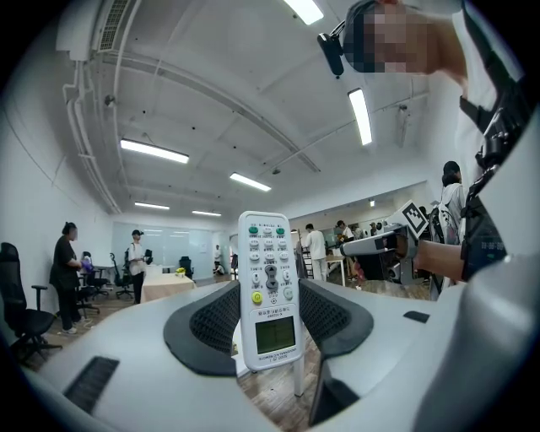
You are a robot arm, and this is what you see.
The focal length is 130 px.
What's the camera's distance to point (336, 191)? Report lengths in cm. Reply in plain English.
From where the picture was taken, point (336, 191) is about 335 cm away.

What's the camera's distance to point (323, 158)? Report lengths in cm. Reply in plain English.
From where the picture was taken, point (323, 158) is about 326 cm away.

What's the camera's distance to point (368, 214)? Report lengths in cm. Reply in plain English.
From where the picture was taken, point (368, 214) is about 612 cm away.

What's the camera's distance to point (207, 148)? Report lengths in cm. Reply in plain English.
From where the picture was taken, point (207, 148) is about 274 cm away.

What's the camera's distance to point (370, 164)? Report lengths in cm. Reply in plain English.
From where the picture was taken, point (370, 164) is about 269 cm away.

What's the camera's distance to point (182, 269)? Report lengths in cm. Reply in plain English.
From where the picture was taken, point (182, 269) is about 216 cm away.

